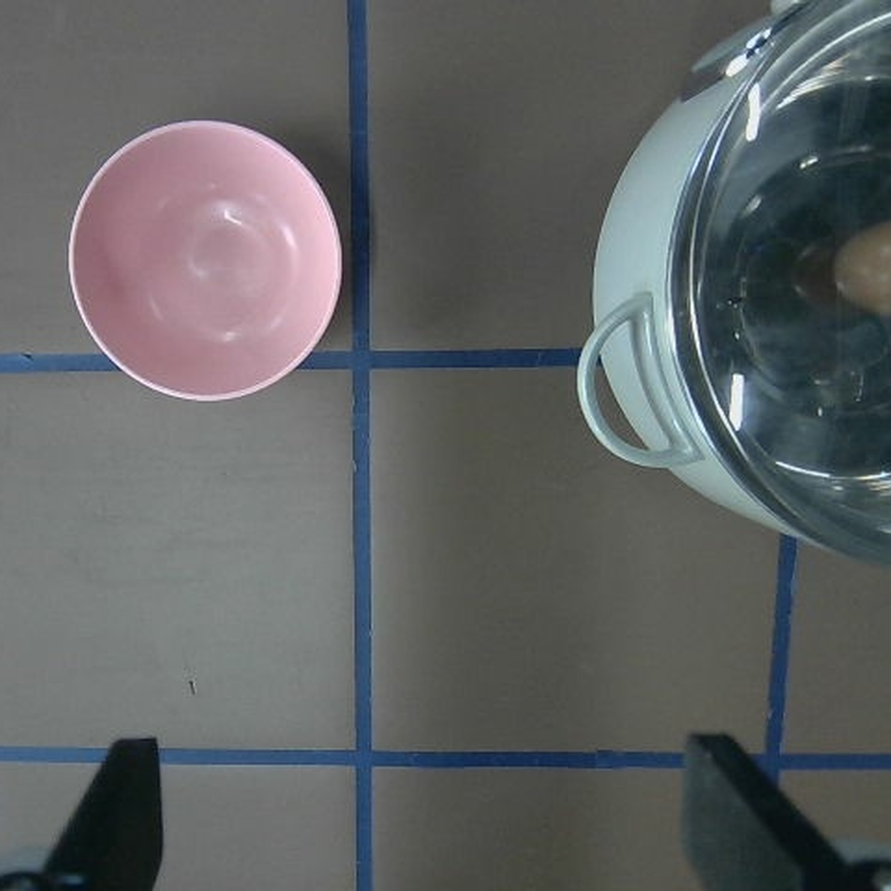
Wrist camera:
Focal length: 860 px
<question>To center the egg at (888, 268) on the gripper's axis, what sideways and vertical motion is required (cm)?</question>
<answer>The gripper should go 23.0 cm right and 11.4 cm up.</answer>
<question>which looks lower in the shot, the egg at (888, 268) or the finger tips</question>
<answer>In the shot, the finger tips appear lower than the egg at (888, 268).</answer>
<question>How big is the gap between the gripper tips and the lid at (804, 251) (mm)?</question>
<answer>I'd put it at 359 mm.</answer>
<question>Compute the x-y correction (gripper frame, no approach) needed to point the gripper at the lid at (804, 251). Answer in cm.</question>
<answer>Go 20.6 cm right and 12.5 cm up.</answer>
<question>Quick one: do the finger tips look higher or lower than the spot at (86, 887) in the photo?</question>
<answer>In the photo, the finger tips appear higher than the spot at (86, 887).</answer>
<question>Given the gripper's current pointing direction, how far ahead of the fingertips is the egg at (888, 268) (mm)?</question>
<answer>Still 238 mm.</answer>
